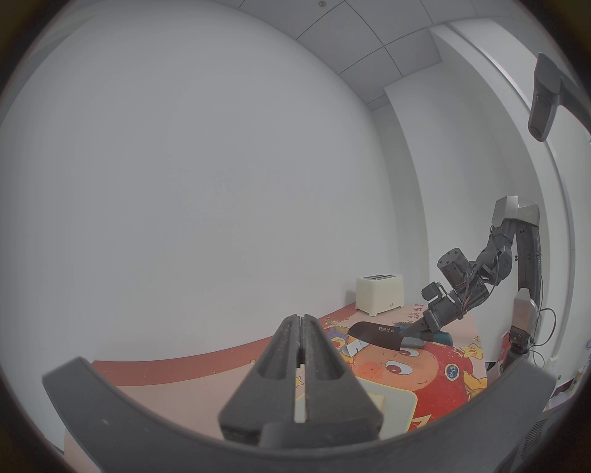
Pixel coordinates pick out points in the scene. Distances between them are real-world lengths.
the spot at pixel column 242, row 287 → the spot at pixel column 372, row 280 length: 0.536 meters
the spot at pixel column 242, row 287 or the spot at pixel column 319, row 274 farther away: The spot at pixel column 319, row 274
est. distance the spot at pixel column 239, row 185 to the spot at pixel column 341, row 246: 0.565 meters
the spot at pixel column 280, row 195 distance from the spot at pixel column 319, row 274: 0.367 meters
